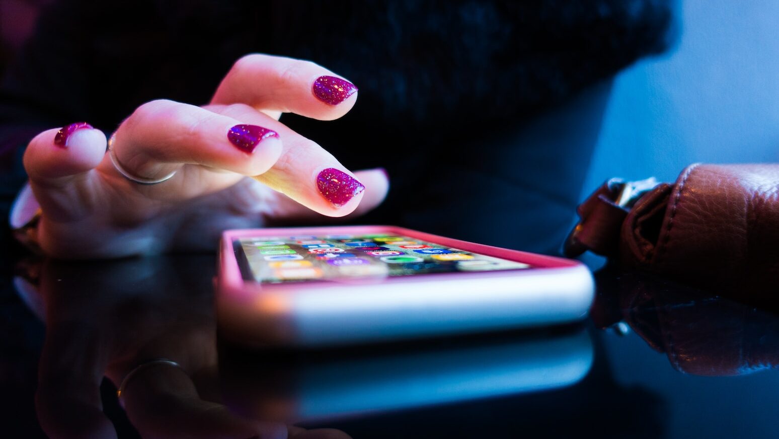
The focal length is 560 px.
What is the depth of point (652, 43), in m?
0.223
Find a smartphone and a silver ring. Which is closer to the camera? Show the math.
Smartphone: at (384, 288), depth ≈ 8.9 cm
Silver ring: at (129, 174), depth ≈ 16.1 cm
Comparison: 8.9 < 16.1
Closer to the camera: smartphone
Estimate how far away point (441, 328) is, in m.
0.093
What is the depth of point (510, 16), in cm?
21.4
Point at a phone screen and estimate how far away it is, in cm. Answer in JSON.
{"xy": [355, 259], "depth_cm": 12.1}
